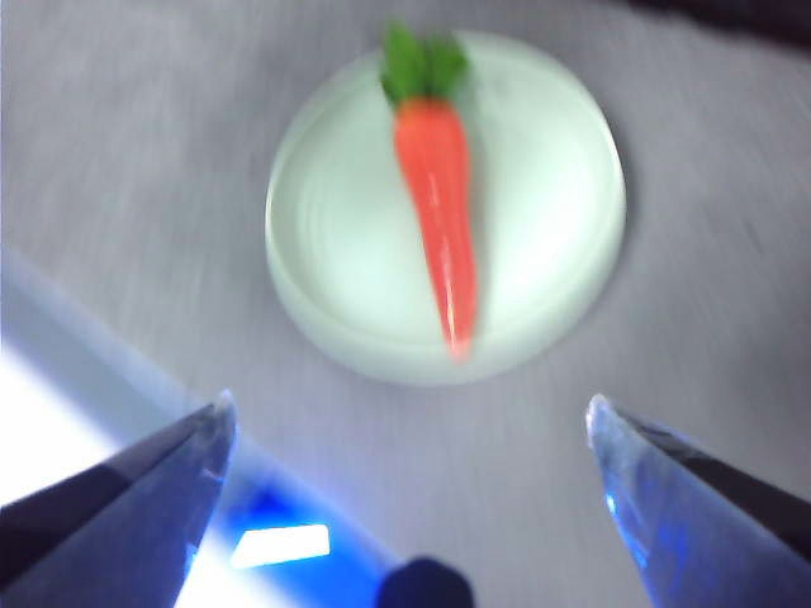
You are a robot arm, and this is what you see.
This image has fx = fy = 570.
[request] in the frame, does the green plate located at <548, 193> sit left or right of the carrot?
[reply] Right
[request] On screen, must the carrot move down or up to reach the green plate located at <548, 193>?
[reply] Down
